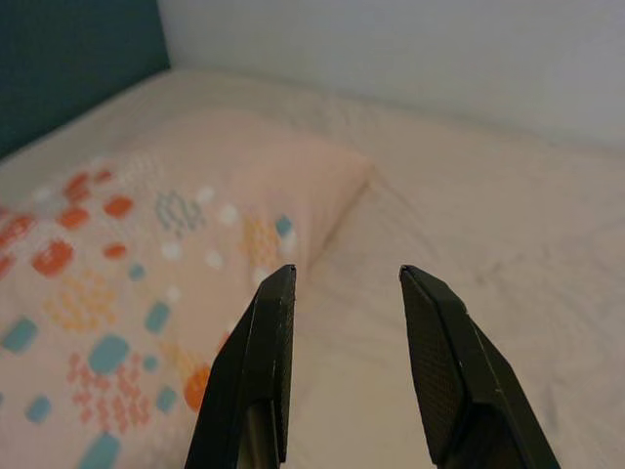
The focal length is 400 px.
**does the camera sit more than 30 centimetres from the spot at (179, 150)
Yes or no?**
Yes

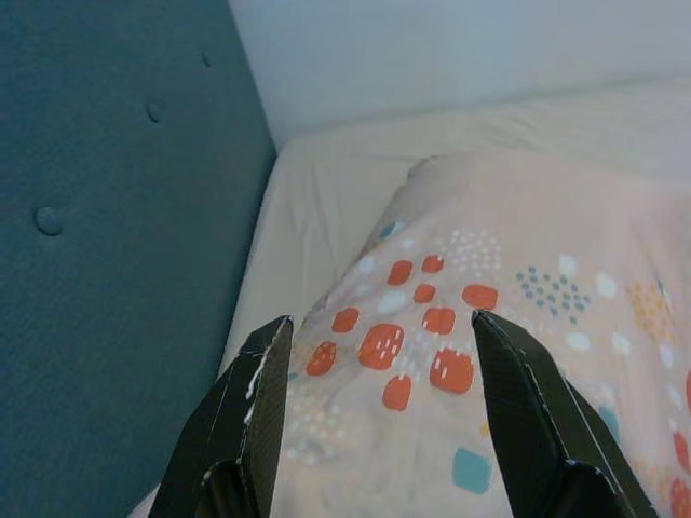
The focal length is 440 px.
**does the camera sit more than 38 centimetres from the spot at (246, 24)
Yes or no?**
Yes

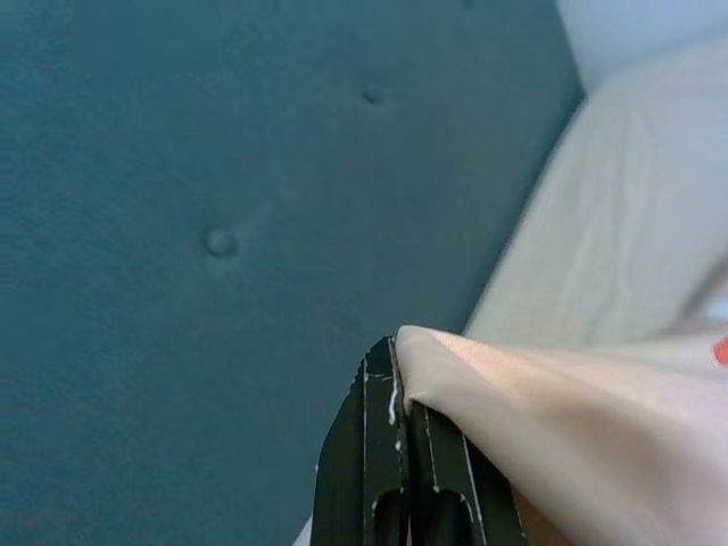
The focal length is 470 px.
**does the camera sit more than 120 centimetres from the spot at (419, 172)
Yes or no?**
No

